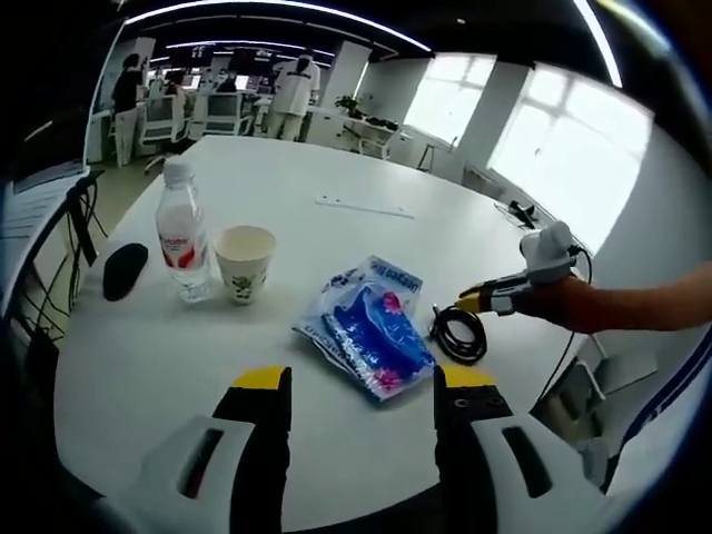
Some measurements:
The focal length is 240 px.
The camera depth at the point at column 521, row 361 is 0.343 metres.
The point at column 277, row 148 appears at a camera distance of 0.794 metres.
In camera coordinates, the point at column 401, row 280 has a depth of 0.380 metres.
